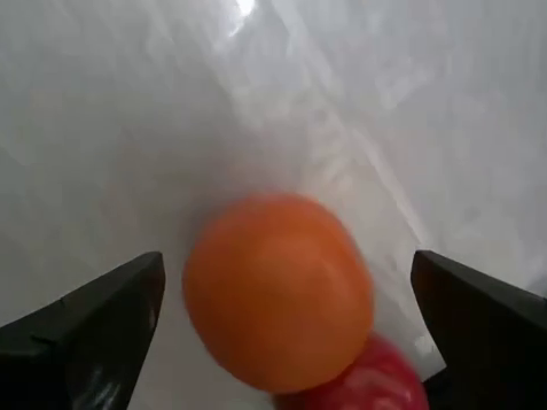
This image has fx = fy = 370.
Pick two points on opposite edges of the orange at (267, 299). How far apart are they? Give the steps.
Real span ≈ 7.3 cm
Edge pixels: (199, 335), (358, 252)
Apparent span = √((358 - 199)² + (335 - 252)²) = 179 px
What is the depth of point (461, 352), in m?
0.085
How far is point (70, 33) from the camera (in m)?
0.158
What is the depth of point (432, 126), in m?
0.196
